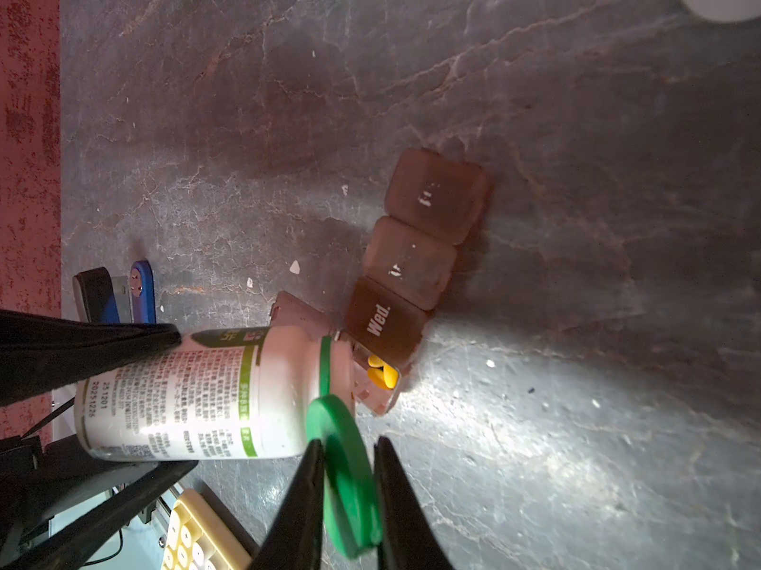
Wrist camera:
Which way could the white bottle located at x=217, y=398 slide in the image and risk hitting the green lid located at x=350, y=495, right or left?
a: left b: right
b: right
If the green lid were nudged slightly to the right in the image, would the gap between it and the white bottle located at x=217, y=398 in the photo shrink?
a: no b: yes
a: no
